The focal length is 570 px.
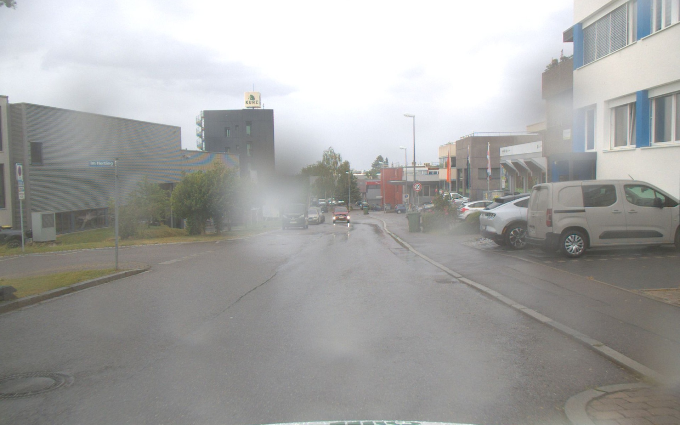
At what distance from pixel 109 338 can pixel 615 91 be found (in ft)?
60.7

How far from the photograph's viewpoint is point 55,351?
6.18 m

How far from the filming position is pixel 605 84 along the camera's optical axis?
20.4 m

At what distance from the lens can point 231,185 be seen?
31.1 meters

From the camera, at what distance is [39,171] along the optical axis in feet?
121

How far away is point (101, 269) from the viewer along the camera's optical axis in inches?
573

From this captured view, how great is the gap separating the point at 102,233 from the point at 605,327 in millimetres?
37802

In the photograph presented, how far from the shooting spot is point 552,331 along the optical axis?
7099 mm

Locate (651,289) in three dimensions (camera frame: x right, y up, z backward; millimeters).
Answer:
(4856, -1218, -9068)

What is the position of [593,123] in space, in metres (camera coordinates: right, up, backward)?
(9.92, 3.26, -22.92)

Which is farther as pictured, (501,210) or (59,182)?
(59,182)

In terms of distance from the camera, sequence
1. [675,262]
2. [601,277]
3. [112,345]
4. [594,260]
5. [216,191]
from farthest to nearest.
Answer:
[216,191], [594,260], [675,262], [601,277], [112,345]

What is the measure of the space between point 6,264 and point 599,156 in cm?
2117

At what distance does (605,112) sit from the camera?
2054 centimetres

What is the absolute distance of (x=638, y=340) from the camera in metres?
6.25

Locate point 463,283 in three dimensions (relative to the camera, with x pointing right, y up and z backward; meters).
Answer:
(2.29, -1.39, -11.14)

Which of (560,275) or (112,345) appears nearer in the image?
(112,345)

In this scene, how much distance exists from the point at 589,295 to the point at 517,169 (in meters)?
42.0

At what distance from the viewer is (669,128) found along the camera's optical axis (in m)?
17.6

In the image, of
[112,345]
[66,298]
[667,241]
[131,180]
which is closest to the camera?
[112,345]

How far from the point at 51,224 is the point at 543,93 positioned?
1145 inches

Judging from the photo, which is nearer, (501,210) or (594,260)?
(594,260)

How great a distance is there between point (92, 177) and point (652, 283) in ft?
133
